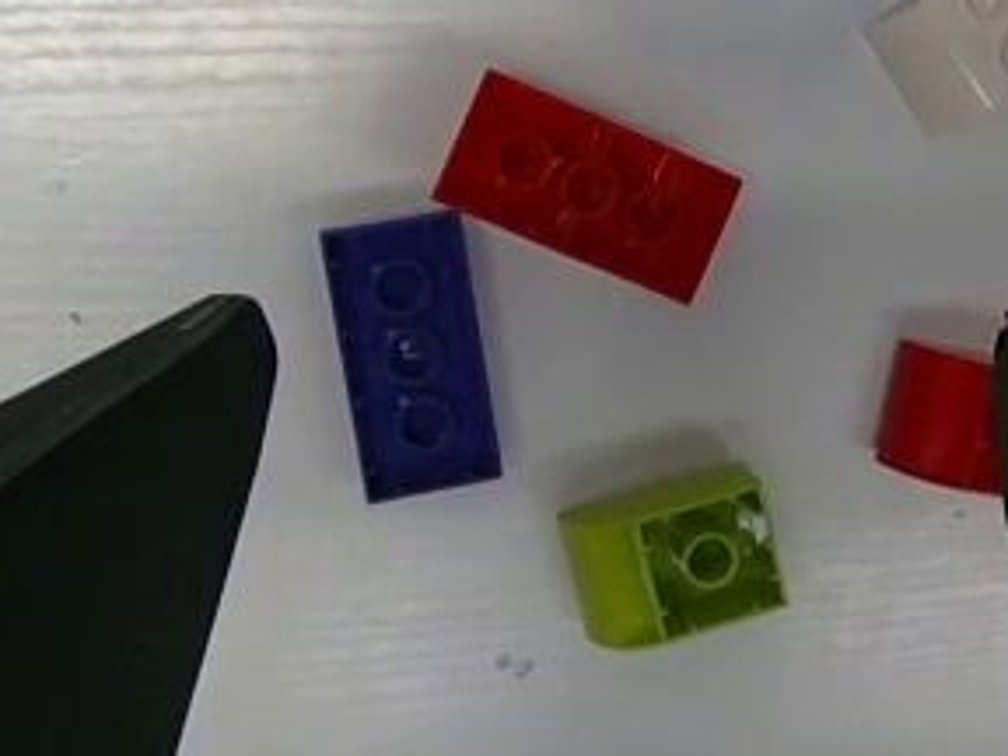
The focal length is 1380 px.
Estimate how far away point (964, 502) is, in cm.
35.3
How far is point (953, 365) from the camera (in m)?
0.33
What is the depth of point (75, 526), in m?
0.10
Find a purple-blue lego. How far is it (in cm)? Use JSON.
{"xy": [400, 281], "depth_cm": 31.1}
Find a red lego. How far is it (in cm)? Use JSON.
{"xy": [547, 169], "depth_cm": 30.3}
